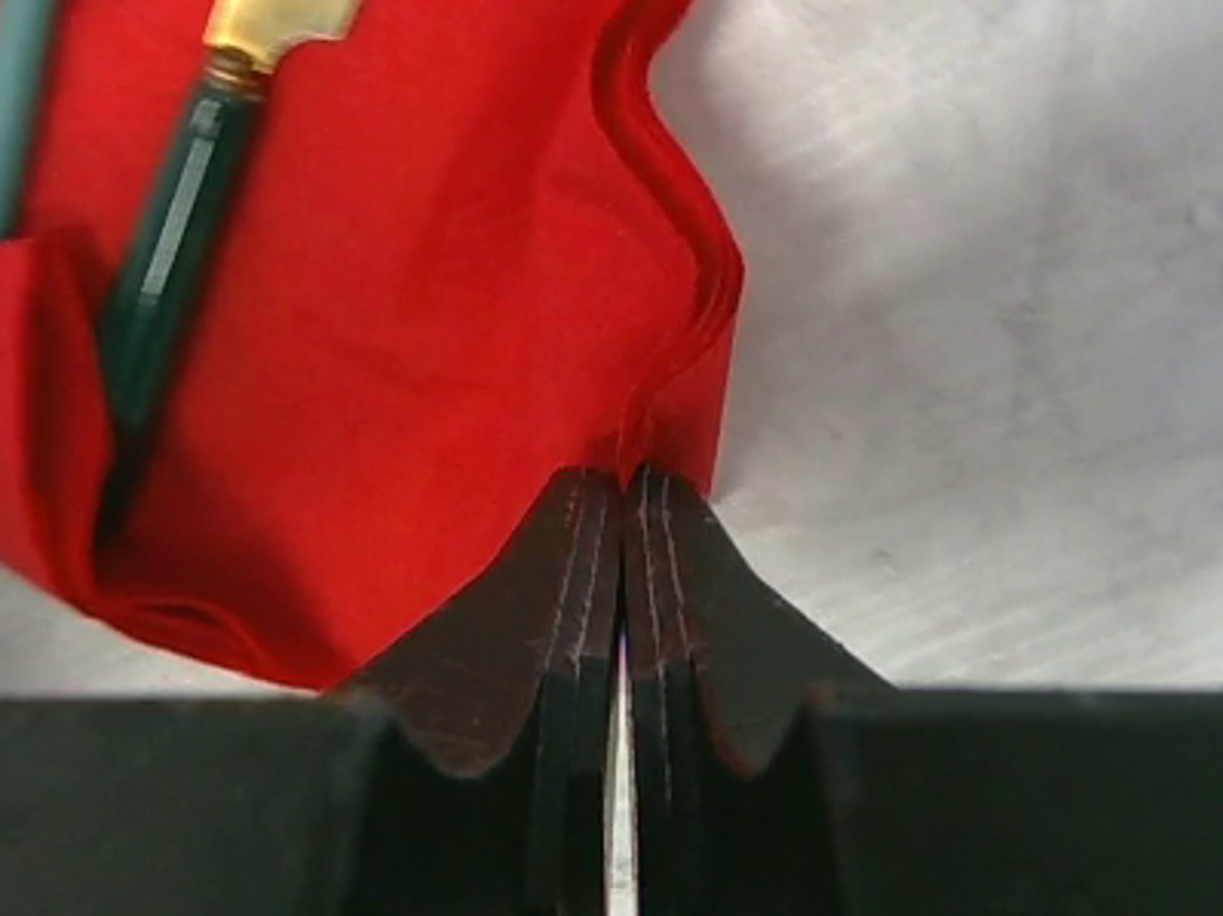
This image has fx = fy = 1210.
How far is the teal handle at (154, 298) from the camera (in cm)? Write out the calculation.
Real span ~ 1.1 cm
Opposite edges: (118, 286), (193, 312)
Apparent span = sqrt((193 - 118)**2 + (312 - 286)**2) = 79 px
Depth = focal length * real span / apparent span = 1210 * 1.1 / 79 = 16.8 cm
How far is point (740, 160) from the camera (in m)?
0.16
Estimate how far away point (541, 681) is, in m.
0.08
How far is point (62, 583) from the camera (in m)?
0.18
